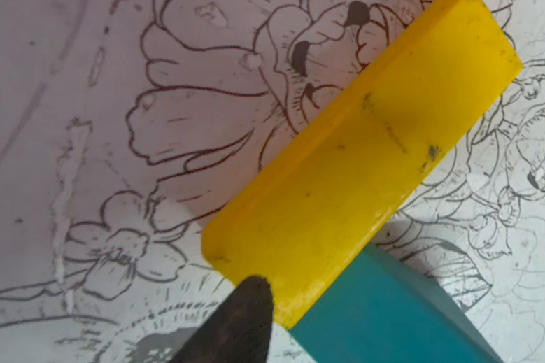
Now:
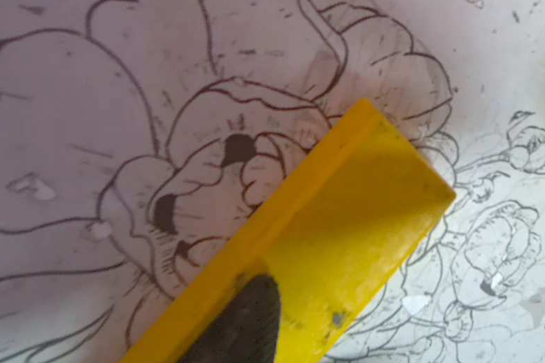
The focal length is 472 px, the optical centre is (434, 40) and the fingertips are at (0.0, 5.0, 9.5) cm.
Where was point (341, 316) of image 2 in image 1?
[434, 150]
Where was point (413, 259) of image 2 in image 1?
[477, 138]
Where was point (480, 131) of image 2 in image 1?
[532, 37]
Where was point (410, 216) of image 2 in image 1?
[489, 75]
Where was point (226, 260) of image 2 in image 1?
[347, 96]
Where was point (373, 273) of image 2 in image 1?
[460, 119]
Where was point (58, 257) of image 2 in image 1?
[221, 77]
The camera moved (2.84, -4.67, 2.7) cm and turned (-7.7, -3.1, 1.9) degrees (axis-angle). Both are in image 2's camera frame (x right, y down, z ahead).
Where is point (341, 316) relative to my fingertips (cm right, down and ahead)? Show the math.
Match in image 1: (434, 150)
Lens distortion: small
With the camera's turn undone = (434, 150) rotated by (7.7, 3.1, -1.9) degrees = (462, 84)
Shift in y = 84 - 316 = -232 px
Pixels from centre = 84 - 40 = 44 px
Depth = (focal length * move down - pixels from centre * move ahead) / shift = (472 * (-4.67) - 44 * 2.7) / (-232) = (-2204.24 - 118.8) / (-232) = -2323.04 / (-232) = 10.0 cm
Right of the camera: about -2.0 cm
Down from the camera: about 5.5 cm
From the fingertips = (right, down, depth) - fingertips = (-2.0, 5.5, 10.0) - (0.0, 5.0, 9.5) = (-2.0, 0.5, 0.5) cm
Would the fingertips close on that exact spot? yes
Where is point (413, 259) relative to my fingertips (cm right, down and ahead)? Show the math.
Match in image 1: (477, 138)
Lens distortion: small
With the camera's turn undone = (477, 138) rotated by (7.7, 3.1, -1.9) degrees = (504, 72)
Shift in y = 72 - 259 = -187 px
Pixels from centre = 72 - 40 = 32 px
Depth = (focal length * move down - pixels from centre * move ahead) / shift = (472 * (-4.67) - 32 * 2.7) / (-187) = (-2204.24 - 86.4) / (-187) = -2290.64 / (-187) = 12.2 cm
Right of the camera: about -0.5 cm
Down from the camera: about 5.3 cm
From the fingertips = (right, down, depth) - fingertips = (-0.5, 5.3, 12.2) - (0.0, 5.0, 9.5) = (-0.5, 0.3, 2.7) cm
Would the fingertips close on that exact spot? no
